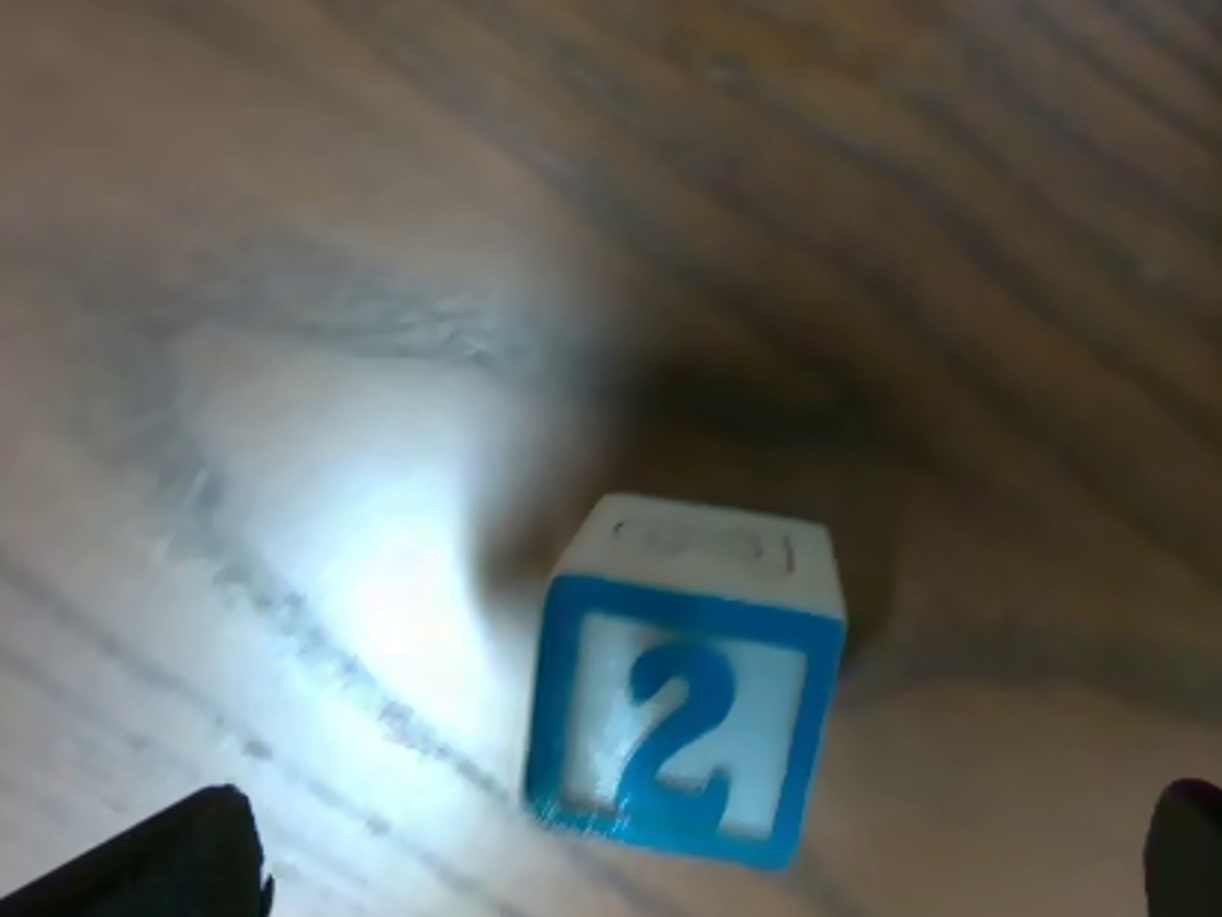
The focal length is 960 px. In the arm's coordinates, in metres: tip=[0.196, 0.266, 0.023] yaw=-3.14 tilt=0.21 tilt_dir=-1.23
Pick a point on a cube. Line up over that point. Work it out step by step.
Cube: pixel (693, 596)
Spot straight below the gripper: (690, 833)
Offset right in the picture: about 0.000 m
Offset up in the picture: about 0.026 m
Picture right, in the arm's axes = (cos(yaw), sin(yaw)) = (cos(-3.14), sin(-3.14)) = (-1.000, -0.002)
Picture up, in the arm's axes = (-sin(yaw), cos(yaw)) = (0.002, -1.000)
Move = offset right * picture right + offset up * picture up = 0.000 * (-1.000, -0.002) + 0.026 * (0.002, -1.000) = (0.000, -0.026) m
Goal = tip + move = (0.196, 0.266) + (0.000, -0.026) = (0.196, 0.240) m
Length of the move = sqrt(0.000^2 + (-0.026)^2) = 0.026 m
Lined up to begin with (within 0.02 m)? 0.026 >= 0.02, so no
